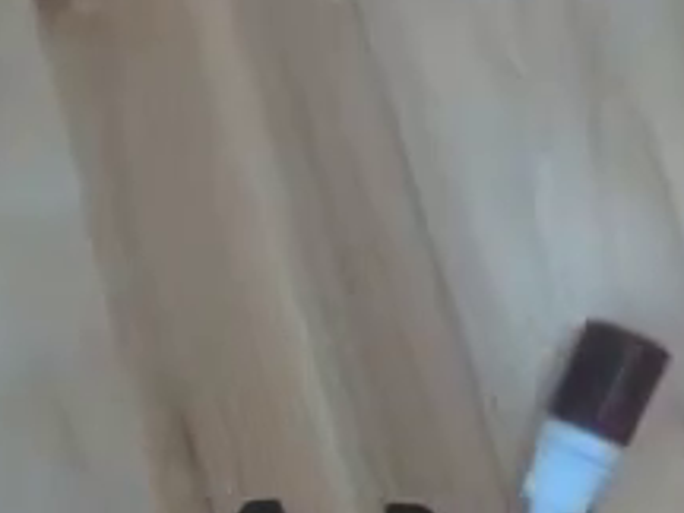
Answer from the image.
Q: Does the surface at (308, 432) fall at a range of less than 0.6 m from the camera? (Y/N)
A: Y
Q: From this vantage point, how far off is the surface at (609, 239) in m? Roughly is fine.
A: Around 0.24 m
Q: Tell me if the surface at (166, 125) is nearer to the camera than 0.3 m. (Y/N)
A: Y
